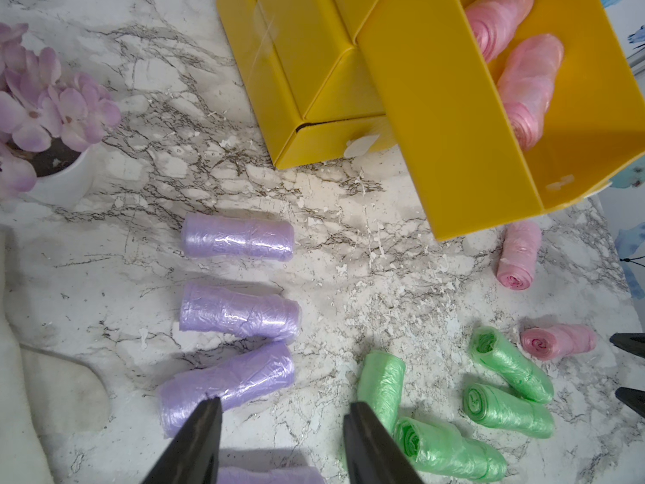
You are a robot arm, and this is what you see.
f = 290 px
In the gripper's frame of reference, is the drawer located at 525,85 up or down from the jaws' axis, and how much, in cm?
up by 9.1 cm
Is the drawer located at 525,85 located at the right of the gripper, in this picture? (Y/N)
Y
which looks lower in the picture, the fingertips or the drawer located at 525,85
the fingertips
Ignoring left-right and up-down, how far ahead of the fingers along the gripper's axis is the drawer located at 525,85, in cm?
approx. 16.1 cm
